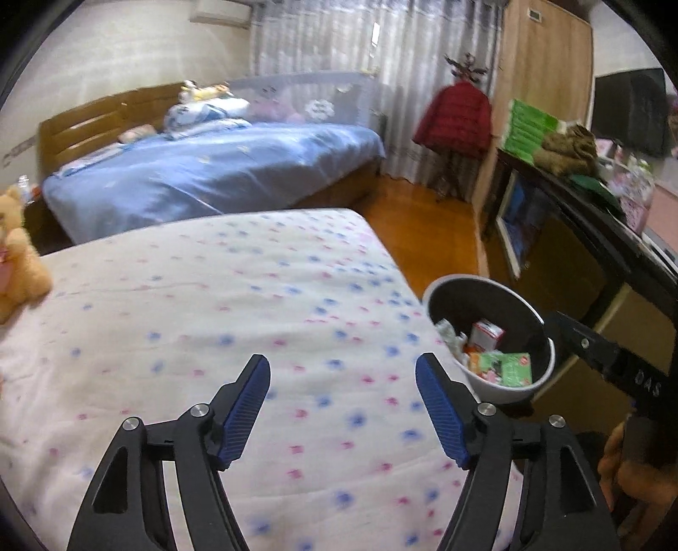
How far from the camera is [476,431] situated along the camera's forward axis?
0.218 feet

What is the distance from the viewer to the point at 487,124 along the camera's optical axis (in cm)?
146.0

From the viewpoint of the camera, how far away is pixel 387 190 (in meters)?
2.098

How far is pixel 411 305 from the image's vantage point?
0.278 meters

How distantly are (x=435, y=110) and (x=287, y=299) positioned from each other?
2277mm

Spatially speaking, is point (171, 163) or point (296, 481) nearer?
point (296, 481)

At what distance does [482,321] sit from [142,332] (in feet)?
1.564

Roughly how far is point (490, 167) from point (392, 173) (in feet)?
3.723

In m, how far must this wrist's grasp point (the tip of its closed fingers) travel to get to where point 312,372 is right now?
0.085

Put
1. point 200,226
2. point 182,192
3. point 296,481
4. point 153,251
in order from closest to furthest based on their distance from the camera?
point 296,481, point 153,251, point 200,226, point 182,192

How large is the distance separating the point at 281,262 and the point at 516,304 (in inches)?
13.86

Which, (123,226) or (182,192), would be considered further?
(182,192)

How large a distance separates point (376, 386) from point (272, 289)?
15.0cm

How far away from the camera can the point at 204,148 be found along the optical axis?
0.619m

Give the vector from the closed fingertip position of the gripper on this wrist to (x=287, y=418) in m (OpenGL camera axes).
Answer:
(-0.041, -0.059, -0.042)

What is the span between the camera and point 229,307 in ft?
0.820

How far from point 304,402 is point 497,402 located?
0.213m

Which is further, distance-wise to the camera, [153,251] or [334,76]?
[334,76]

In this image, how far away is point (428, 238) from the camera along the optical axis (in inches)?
58.38

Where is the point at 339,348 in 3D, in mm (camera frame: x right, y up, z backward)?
(-3, -51, -227)

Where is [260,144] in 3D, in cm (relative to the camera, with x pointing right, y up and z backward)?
(-27.2, 48.0, -73.4)

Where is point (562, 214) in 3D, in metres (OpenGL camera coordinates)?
(0.499, 0.173, -0.419)

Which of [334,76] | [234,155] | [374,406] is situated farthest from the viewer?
[334,76]

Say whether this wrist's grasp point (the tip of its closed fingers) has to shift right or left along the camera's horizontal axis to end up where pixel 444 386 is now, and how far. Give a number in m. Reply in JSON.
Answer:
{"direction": "right", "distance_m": 0.038}

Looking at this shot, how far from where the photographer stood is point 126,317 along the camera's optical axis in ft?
0.711

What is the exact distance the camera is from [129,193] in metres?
0.403

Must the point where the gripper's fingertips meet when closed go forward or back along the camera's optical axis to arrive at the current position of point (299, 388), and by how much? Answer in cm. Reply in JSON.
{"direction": "forward", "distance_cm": 6.3}
